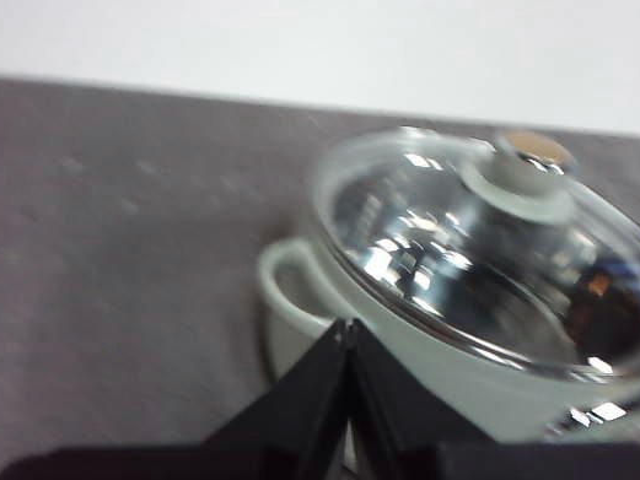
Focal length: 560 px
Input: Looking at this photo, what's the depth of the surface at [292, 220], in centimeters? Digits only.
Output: 54.2
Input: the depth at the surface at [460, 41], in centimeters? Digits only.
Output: 78.7
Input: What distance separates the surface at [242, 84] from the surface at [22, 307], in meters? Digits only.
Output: 0.444
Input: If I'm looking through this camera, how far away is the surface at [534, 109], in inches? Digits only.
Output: 35.4
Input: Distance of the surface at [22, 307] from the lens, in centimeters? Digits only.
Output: 38.7
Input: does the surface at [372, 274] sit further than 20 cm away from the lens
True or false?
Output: true
